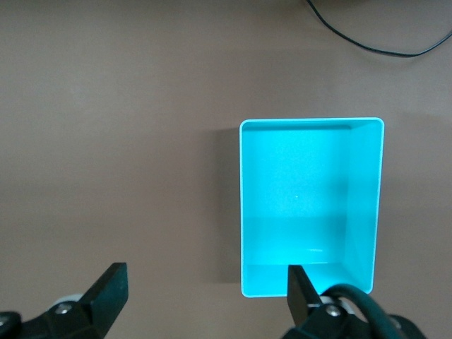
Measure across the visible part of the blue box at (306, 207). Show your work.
Physical size ≈ 25.5 cm
Edges: (241, 208), (378, 206)
Size in the image = √((378 - 241)² + (208 - 206)²) = 137 px
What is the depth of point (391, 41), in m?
0.53
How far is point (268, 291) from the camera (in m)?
0.49
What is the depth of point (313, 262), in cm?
59.2
